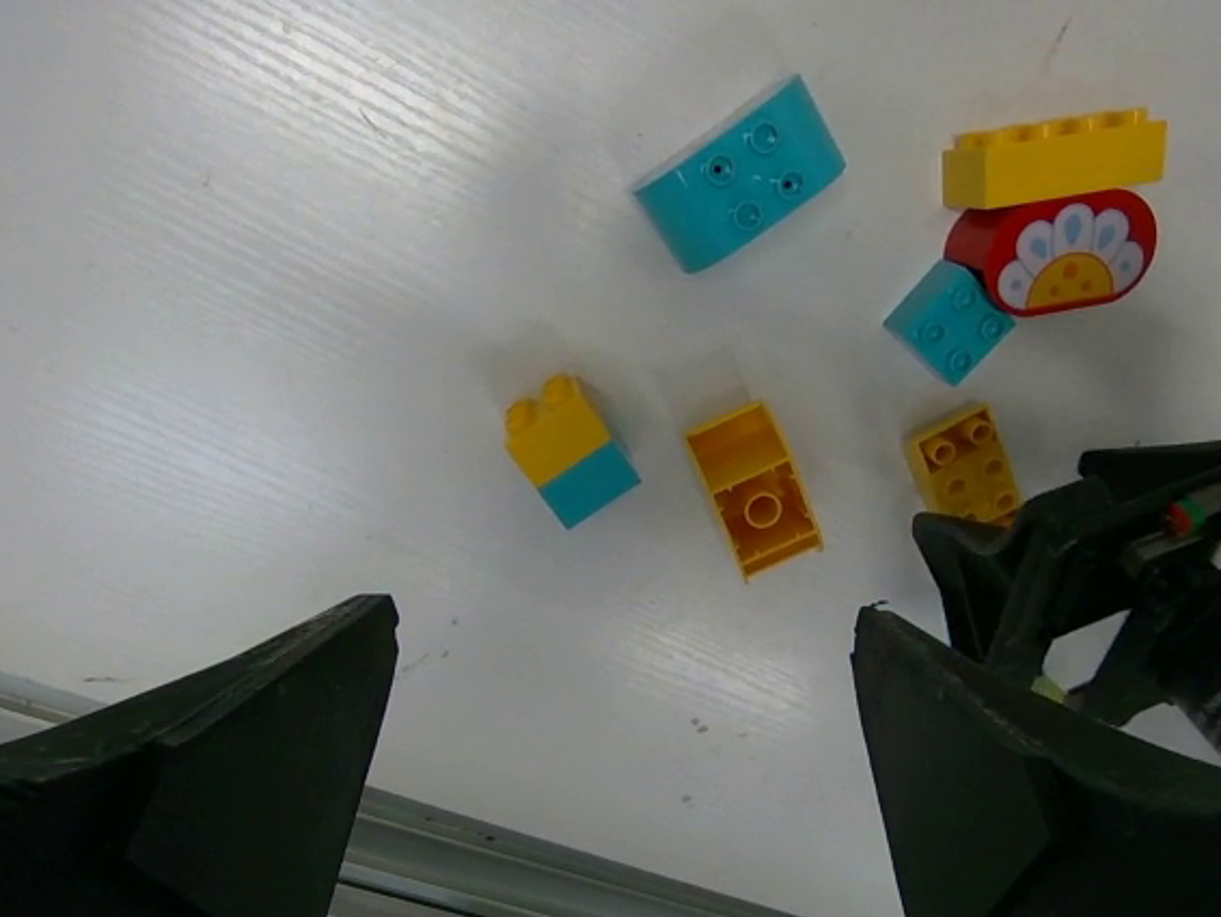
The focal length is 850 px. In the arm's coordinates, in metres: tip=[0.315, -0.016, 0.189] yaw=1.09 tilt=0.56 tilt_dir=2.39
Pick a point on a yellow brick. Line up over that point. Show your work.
Yellow brick: pixel (1107, 149)
Where the gripper would land: (564, 425)
Gap right in the image ≈ 0.181 m
Gap up in the image ≈ 0.090 m
Image right, in the arm's axes = (cos(yaw), sin(yaw)) = (cos(1.09), sin(1.09)) = (0.462, 0.887)
Image up, in the arm's axes = (-sin(yaw), cos(yaw)) = (-0.887, 0.462)
Move = gap right · image right + gap up · image up = 0.181 · (0.462, 0.887) + 0.090 · (-0.887, 0.462) = (0.004, 0.202) m
Goal = tip + move = (0.315, -0.016) + (0.004, 0.202) = (0.319, 0.186) m
Length of the move = √(0.004² + 0.202²) = 0.202 m
Already lined up (within 0.02 m)? 0.202 ≥ 0.02, so no
